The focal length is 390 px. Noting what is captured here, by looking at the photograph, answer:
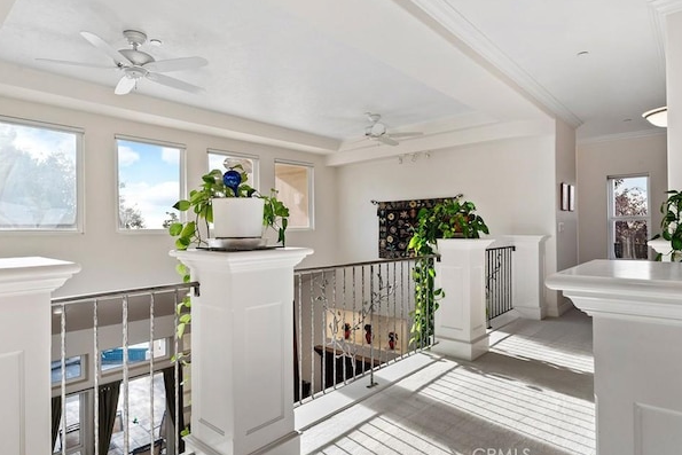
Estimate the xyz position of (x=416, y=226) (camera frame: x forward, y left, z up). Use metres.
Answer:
(6.15, -1.19, 0.02)

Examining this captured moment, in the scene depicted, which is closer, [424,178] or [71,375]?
[71,375]

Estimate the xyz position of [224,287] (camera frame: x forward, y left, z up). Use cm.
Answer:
(157, 47, -24)

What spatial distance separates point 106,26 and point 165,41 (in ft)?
1.39

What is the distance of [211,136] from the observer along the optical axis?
18.5 ft

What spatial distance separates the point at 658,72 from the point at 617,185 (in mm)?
2998

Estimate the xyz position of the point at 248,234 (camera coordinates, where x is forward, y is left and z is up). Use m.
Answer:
(1.64, 0.39, -0.03)

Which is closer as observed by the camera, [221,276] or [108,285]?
[221,276]

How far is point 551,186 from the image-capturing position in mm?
4985

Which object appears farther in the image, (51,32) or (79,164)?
(79,164)

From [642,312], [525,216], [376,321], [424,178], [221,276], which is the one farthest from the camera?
[376,321]

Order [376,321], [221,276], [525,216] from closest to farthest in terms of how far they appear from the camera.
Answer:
[221,276], [525,216], [376,321]

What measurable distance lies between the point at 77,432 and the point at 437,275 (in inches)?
213

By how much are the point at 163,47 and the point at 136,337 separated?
359 centimetres

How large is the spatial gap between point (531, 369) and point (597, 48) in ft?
8.47

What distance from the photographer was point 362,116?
5.43 m

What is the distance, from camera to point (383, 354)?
7.30 metres

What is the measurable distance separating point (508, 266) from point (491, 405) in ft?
10.1

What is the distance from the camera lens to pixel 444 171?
6.07 metres

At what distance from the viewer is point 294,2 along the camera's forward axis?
2142 mm

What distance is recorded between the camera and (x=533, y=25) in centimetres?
277

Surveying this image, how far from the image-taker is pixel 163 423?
563 cm

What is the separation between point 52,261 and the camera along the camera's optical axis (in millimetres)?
1139
